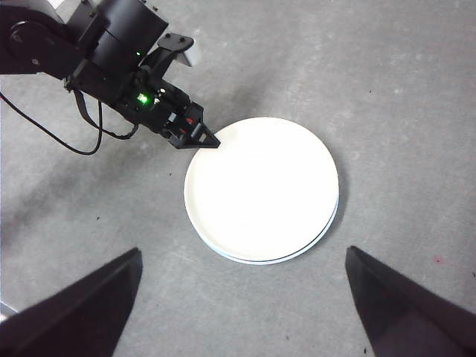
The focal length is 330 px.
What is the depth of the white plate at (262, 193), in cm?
43.8
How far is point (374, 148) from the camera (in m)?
0.48
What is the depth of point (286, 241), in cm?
41.6
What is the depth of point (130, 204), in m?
0.50
